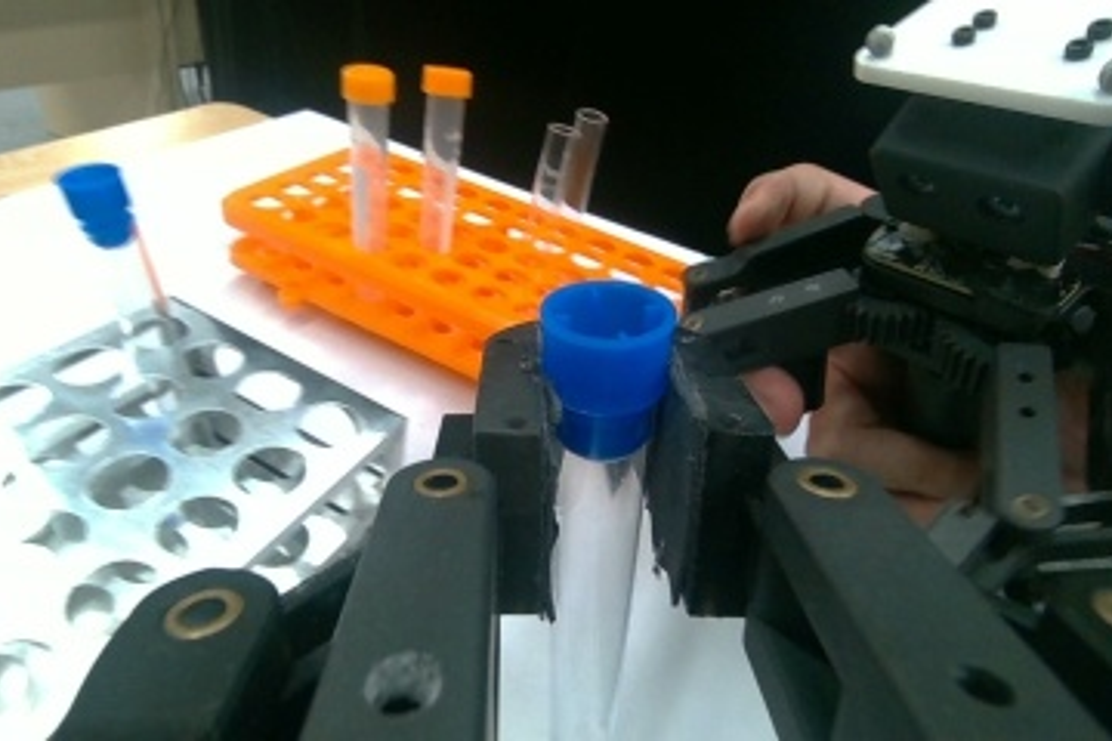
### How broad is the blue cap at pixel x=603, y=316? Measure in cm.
Roughly 1.7 cm

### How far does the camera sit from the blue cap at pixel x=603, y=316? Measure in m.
Roughly 0.105 m

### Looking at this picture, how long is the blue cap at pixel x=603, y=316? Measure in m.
Roughly 0.027 m

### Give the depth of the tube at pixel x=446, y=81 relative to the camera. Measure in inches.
Roughly 11.8 in

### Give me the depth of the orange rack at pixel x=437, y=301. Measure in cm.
Roughly 30.6 cm

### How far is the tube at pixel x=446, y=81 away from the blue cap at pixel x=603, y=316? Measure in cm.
Roughly 23.4 cm

